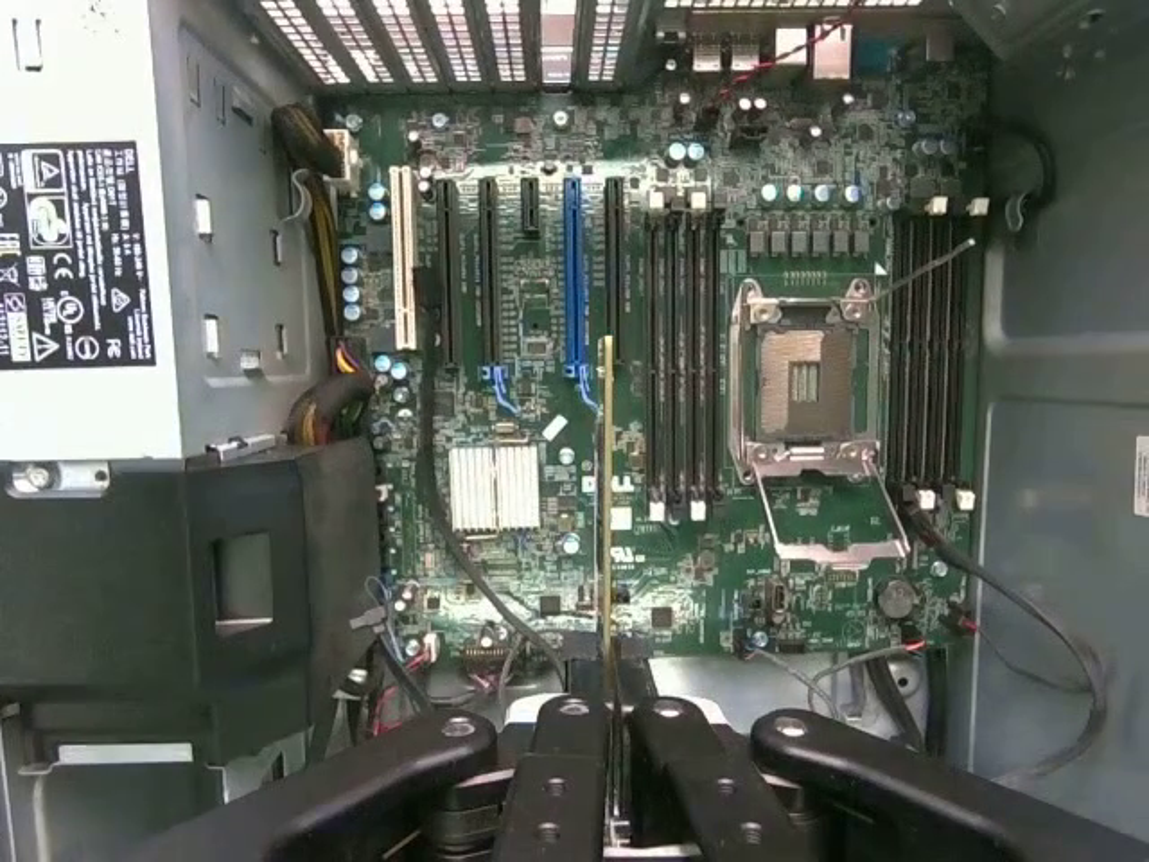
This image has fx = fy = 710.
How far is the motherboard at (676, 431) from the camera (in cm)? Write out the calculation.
Real size ≈ 29.2 cm
Edges: (655, 78), (690, 652)
Apparent size = √((690 - 655)² + (652 - 78)²) = 575 px
Distance from the camera = focal length · real size / apparent size = 710 · 29.2 / 575 = 36.1 cm
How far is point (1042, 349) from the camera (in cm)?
31.8
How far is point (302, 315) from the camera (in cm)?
31.9
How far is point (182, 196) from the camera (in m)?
0.216
